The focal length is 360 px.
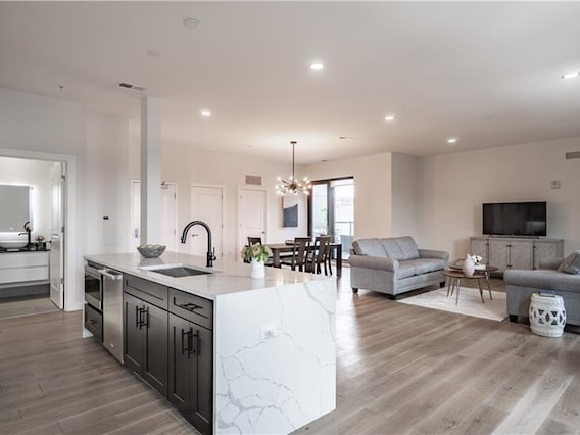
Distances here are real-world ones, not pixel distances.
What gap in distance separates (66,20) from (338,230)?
324 inches

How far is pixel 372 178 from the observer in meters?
8.96

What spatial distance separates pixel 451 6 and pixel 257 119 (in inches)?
143

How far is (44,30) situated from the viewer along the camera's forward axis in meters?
3.06

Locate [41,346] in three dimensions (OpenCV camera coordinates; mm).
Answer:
(-2499, 1299, 3689)

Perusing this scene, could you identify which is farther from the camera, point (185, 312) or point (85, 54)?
point (85, 54)

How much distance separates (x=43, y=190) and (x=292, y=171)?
588cm

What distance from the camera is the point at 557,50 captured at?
337 centimetres

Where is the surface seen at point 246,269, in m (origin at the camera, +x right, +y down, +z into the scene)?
(-0.34, 0.41, 2.86)

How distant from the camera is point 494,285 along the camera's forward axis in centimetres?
691

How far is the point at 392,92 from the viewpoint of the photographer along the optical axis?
450 centimetres

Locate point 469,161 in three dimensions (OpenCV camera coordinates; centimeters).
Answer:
(418, -130, 840)

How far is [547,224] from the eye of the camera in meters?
7.24

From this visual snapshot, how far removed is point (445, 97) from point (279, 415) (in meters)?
4.27

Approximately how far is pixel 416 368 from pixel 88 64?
4334 millimetres

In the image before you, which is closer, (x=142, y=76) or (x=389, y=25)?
(x=389, y=25)

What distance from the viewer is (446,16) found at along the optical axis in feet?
9.24

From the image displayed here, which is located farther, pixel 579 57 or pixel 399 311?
pixel 399 311

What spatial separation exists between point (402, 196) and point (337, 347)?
5.97m

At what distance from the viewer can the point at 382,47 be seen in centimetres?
331

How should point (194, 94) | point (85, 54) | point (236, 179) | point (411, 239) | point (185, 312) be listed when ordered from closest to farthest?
point (185, 312), point (85, 54), point (194, 94), point (411, 239), point (236, 179)

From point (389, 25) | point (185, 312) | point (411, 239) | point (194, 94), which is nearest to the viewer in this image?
point (185, 312)

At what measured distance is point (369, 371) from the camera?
10.1ft
